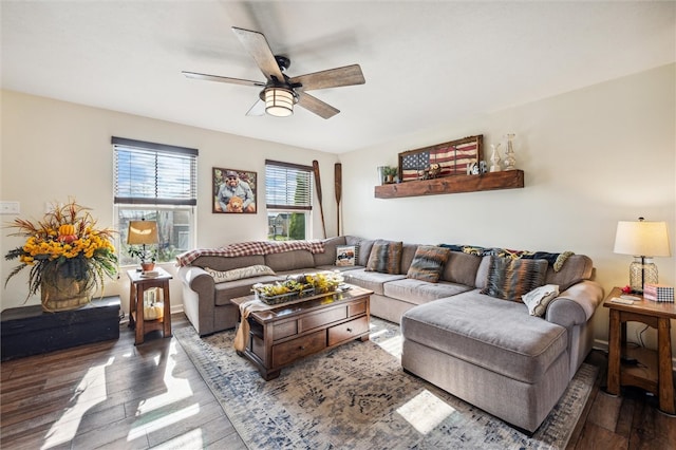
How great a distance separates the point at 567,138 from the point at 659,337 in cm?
189

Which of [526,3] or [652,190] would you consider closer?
[526,3]

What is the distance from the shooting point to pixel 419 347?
7.07ft

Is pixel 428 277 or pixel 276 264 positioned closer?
pixel 428 277

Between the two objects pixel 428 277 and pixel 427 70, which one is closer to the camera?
pixel 427 70

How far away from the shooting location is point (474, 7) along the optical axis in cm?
169

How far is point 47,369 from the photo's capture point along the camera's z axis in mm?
2303

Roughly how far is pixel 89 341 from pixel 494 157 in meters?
4.66

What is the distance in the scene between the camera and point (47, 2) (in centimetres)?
166

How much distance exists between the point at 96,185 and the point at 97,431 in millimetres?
2662

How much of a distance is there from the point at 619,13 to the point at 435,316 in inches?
88.9

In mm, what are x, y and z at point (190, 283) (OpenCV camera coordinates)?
(-1517, 603, 2912)

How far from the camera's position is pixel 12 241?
9.35 ft

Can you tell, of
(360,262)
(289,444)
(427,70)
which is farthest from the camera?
(360,262)

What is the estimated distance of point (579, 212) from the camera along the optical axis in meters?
2.78

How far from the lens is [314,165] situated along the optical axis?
203 inches

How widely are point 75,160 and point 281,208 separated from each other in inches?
101

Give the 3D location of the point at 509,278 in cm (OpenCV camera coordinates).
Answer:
(158, 49, 260)

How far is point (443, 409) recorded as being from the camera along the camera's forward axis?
1839 millimetres

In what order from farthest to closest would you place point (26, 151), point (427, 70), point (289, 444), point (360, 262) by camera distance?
point (360, 262)
point (26, 151)
point (427, 70)
point (289, 444)

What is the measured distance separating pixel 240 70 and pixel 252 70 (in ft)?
0.35

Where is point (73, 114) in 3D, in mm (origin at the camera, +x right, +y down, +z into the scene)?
(-2883, -1203, 3082)

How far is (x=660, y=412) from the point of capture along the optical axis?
5.90ft
